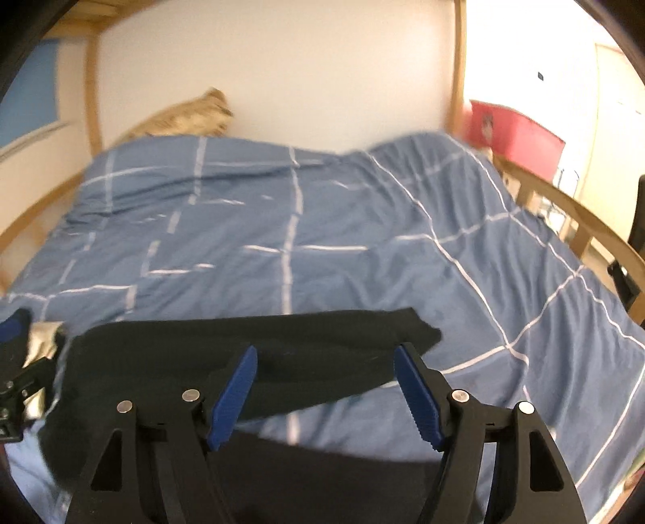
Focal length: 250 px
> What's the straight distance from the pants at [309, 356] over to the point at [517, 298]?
38 cm
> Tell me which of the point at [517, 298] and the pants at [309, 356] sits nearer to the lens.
the pants at [309, 356]
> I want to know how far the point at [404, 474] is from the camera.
17 cm
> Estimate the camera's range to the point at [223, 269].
41 cm
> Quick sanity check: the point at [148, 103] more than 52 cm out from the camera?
yes
